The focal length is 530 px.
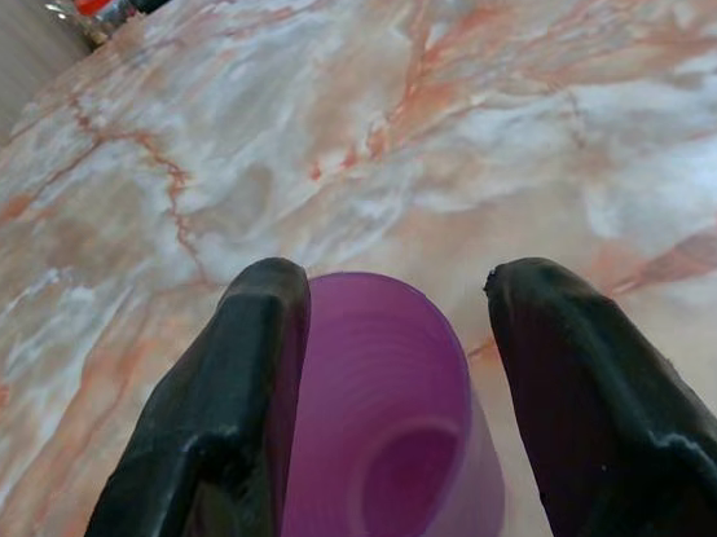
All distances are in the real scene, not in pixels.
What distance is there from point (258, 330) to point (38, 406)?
25.2 centimetres

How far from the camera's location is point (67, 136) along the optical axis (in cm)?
50.7

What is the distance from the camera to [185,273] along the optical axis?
270 millimetres

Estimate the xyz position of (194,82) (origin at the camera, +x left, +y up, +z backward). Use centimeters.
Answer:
(14.0, 15.9, -43.0)

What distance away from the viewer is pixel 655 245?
16.5 cm

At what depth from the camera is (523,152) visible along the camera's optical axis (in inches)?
8.46

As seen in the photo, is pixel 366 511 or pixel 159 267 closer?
pixel 366 511

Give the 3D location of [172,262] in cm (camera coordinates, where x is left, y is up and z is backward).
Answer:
(10.4, 0.4, -28.3)

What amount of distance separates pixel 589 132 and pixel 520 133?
0.028 metres

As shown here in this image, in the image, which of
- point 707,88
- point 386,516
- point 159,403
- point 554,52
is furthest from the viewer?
point 554,52

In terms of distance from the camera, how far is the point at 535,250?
18.3cm

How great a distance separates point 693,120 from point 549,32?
97 mm

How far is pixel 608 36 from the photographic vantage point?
23.6cm

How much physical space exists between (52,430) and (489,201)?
22.7 cm

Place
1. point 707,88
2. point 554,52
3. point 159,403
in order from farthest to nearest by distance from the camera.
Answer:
point 554,52
point 707,88
point 159,403

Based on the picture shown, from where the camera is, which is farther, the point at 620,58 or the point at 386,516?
the point at 620,58

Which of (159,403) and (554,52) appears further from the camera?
(554,52)

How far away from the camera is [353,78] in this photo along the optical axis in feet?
1.025

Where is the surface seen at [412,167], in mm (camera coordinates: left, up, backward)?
(-24, 47, -240)

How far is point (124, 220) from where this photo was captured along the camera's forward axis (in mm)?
339

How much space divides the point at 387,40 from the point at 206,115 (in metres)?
0.146

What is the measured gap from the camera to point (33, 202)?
44.4 cm

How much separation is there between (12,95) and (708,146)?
87.3cm
